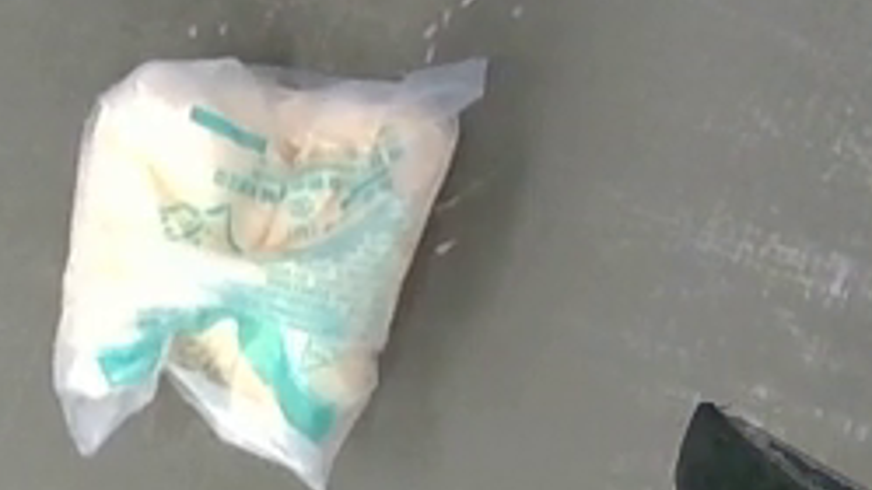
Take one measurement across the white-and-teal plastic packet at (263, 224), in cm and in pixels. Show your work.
Physical size: about 8.1 cm
Opposite edges: (228, 441), (289, 72)
Apparent size = sqrt((289 - 228)^2 + (441 - 72)^2) = 374 px
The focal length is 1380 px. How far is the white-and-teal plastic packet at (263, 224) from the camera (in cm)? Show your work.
Distance from the camera = focal length * physical size / apparent size = 1380 * 8.1 / 374 = 29.9 cm
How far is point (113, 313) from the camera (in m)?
0.282
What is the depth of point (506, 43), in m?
0.300
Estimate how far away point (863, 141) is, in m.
0.290
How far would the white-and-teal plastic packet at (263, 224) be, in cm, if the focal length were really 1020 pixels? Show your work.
Distance from the camera = focal length * physical size / apparent size = 1020 * 8.1 / 374 = 22.1 cm
